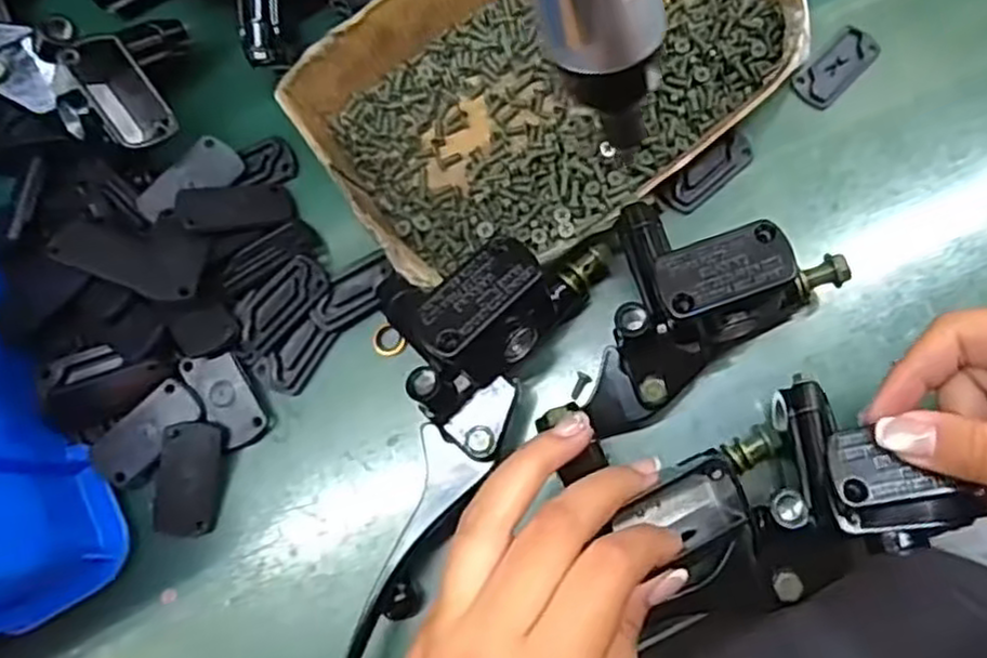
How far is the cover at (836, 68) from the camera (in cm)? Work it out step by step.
Endpoints: (801, 100), (871, 36)
True span: about 4.7 cm
Span in the image = sqrt((871 - 801)^2 + (100 - 36)^2) = 95 px
Focal length: about 770 px
Depth = focal length * true span / span in the image = 770 * 4.7 / 95 = 38.1 cm
